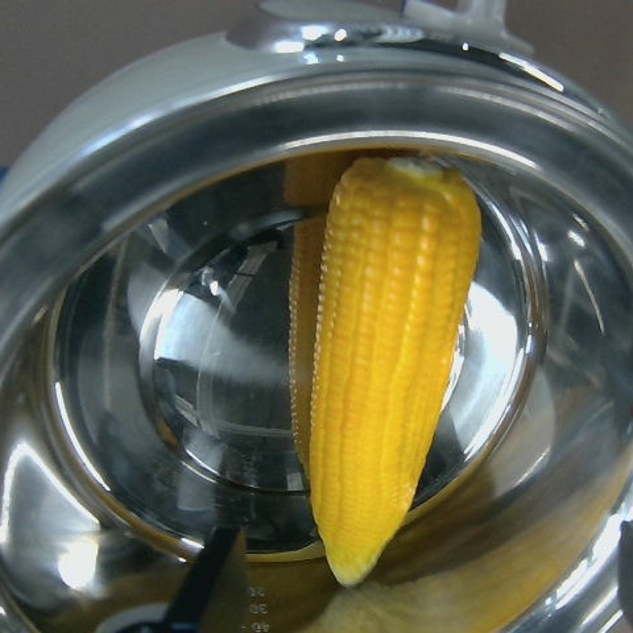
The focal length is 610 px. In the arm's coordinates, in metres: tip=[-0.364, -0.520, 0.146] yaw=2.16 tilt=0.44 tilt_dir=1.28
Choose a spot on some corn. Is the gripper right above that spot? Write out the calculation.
Corn: pixel (404, 223)
Where the gripper would land: (372, 427)
Error right in the image ≈ 0.009 m
Error up in the image ≈ 0.071 m
Image right, in the arm's axes = (cos(yaw), sin(yaw)) = (cos(2.16), sin(2.16)) = (-0.556, 0.831)
Image up, in the arm's axes = (-sin(yaw), cos(yaw)) = (-0.831, -0.556)
Move = error right · image right + error up · image up = 0.009 · (-0.556, 0.831) + 0.071 · (-0.831, -0.556) = (-0.064, -0.032) m
New position = tip + move = (-0.364, -0.520) + (-0.064, -0.032) = (-0.428, -0.552) m
Length of the move = √((-0.064)² + (-0.032)²) = 0.072 m
Lined up (within 0.02 m)? 0.072 ≥ 0.02, so no
